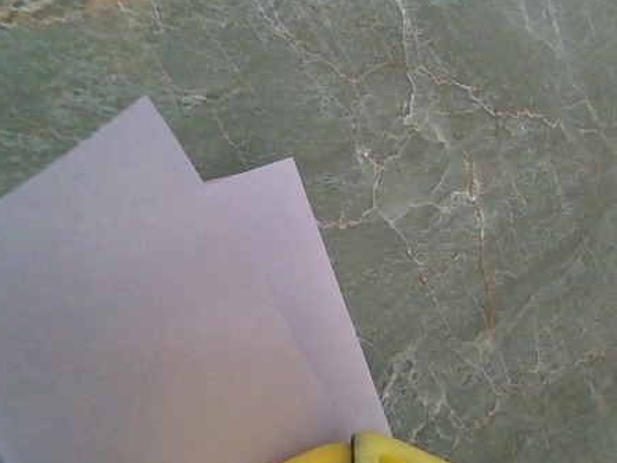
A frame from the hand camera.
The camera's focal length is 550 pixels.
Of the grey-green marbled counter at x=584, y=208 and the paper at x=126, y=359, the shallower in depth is the paper.
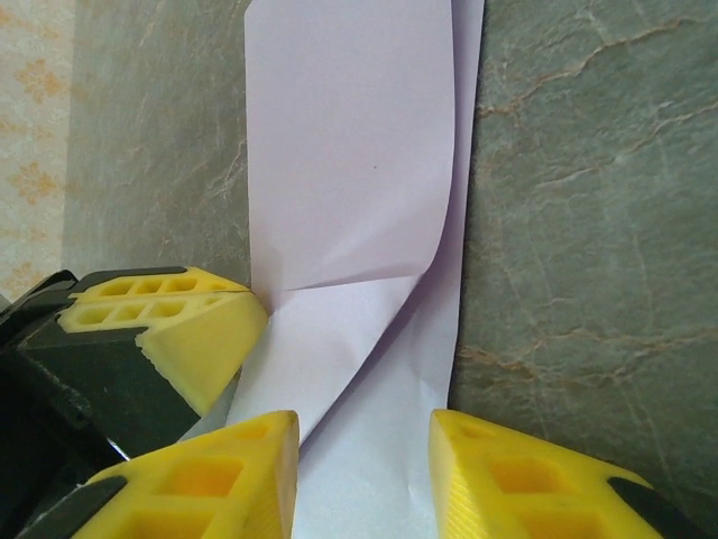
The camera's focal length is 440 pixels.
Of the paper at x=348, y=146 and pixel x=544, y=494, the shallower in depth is pixel x=544, y=494.
